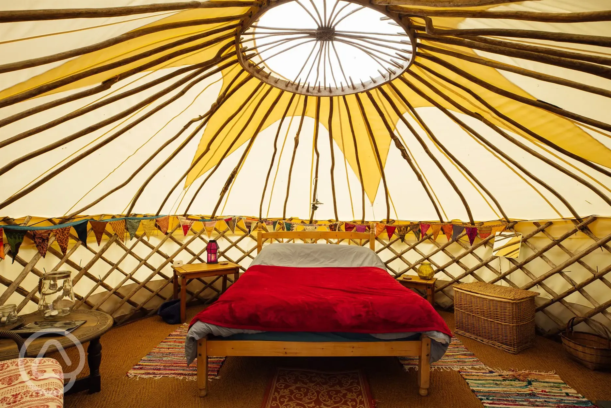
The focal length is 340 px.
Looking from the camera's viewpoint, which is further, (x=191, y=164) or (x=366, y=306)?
(x=191, y=164)

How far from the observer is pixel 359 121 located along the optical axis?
9.09 ft

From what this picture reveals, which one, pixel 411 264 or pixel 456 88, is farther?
pixel 411 264

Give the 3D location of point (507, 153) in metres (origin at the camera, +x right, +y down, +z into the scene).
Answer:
(1.53, -0.38, 2.54)

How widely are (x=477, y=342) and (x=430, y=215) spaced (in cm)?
130

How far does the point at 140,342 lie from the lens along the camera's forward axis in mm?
2598

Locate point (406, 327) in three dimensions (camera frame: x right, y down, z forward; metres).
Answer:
(0.57, 0.70, 1.89)

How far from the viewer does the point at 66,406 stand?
5.74ft

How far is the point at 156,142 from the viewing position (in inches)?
101

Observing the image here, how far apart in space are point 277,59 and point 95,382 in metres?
2.28

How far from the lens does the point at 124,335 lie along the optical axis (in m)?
2.74

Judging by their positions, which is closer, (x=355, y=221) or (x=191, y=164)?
(x=191, y=164)

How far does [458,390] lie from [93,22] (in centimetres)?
269

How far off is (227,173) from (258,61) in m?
1.24

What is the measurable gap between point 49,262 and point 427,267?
3319 millimetres

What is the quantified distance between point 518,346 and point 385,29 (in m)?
2.51

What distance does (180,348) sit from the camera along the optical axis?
248 cm

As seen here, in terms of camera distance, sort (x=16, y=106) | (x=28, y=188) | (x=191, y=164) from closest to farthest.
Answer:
(x=16, y=106) < (x=28, y=188) < (x=191, y=164)

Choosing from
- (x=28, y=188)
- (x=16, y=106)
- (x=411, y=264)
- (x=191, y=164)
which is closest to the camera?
(x=16, y=106)

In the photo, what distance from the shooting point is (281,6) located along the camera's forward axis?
79.0 inches

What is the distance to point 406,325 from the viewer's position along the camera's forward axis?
1.89m

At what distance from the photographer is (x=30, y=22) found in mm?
1356

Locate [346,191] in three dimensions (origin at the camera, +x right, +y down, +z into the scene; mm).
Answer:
(435, -136, 3535)
